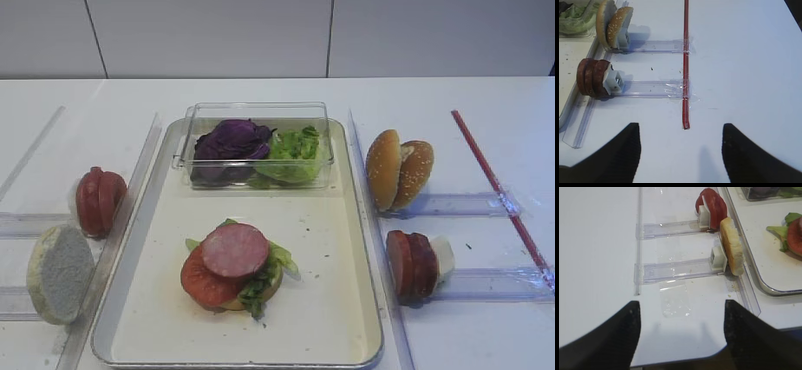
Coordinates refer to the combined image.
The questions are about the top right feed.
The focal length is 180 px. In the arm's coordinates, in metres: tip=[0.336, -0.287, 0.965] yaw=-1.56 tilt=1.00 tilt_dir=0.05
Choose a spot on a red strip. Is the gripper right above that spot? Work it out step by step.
Red strip: at (686, 68)
Going straight down, the gripper lands at: (687, 181)
Gap right in the image ≈ 0.001 m
Gap up in the image ≈ 0.204 m
Image right, in the arm's axes = (cos(yaw), sin(yaw)) = (cos(-1.56), sin(-1.56)) = (0.011, -1.000)
Image up, in the arm's axes = (-sin(yaw), cos(yaw)) = (1.000, 0.011)
Move = gap right · image right + gap up · image up = 0.001 · (0.011, -1.000) + 0.204 · (1.000, 0.011) = (0.204, 0.001) m
Target = tip + move = (0.336, -0.287) + (0.204, 0.001) = (0.540, -0.286) m
Length of the move = √(0.204² + 0.001²) = 0.204 m
Lined up (within 0.02 m)? 0.204 ≥ 0.02, so no
